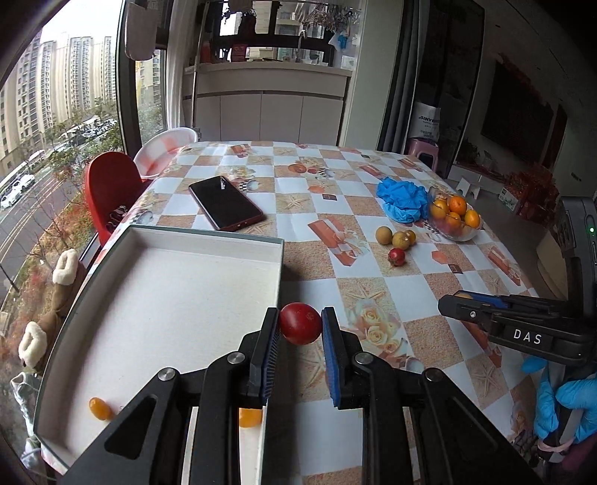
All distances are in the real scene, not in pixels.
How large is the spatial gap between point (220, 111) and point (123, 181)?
3.020ft

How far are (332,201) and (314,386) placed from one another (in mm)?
304

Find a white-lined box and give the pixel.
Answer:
[168, 299]

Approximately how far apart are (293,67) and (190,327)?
161.5 cm

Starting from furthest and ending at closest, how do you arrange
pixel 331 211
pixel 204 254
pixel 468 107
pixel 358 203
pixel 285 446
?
pixel 468 107
pixel 358 203
pixel 331 211
pixel 204 254
pixel 285 446

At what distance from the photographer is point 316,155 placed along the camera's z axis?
56.7cm

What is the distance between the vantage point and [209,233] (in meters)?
0.249

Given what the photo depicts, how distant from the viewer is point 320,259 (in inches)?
11.19

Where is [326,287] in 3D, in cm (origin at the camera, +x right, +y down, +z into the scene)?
(2.8, 3.5, 25.4)

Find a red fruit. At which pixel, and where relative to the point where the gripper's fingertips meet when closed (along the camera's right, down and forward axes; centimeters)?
(300, 323), offset (0.0, -0.1, -2.0)

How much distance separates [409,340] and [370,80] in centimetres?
159.5

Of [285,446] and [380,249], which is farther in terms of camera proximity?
[380,249]

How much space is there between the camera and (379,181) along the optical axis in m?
0.492

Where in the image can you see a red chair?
[105, 187]

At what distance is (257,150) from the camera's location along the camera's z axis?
0.557 metres

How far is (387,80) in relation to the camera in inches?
44.84

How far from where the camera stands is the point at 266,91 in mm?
1256

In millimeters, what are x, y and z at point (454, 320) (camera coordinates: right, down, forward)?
(189, 81, 230)

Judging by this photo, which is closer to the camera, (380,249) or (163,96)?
(380,249)

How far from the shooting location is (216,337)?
0.630 ft
